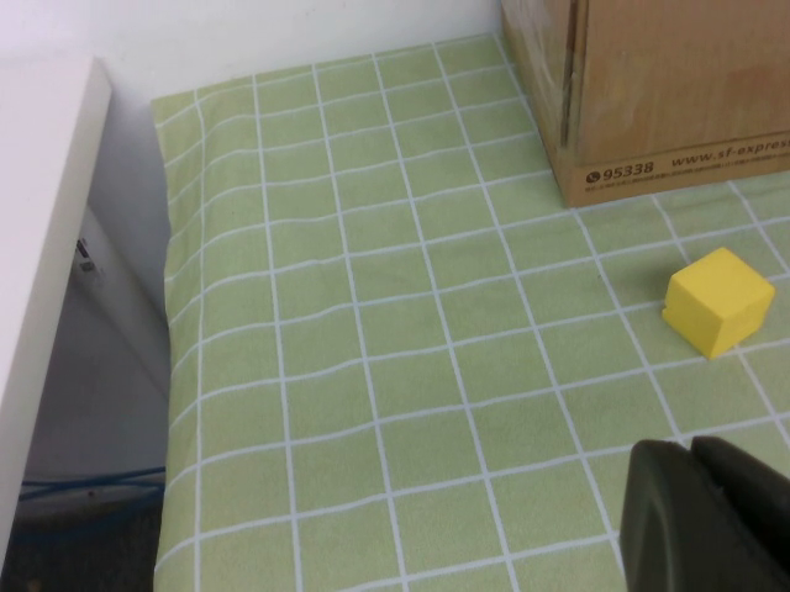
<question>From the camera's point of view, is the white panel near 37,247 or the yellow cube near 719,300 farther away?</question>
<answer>white panel</answer>
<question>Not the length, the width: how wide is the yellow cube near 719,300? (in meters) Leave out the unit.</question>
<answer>0.053</answer>
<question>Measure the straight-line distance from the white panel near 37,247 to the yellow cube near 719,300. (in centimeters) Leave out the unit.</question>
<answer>39.8</answer>
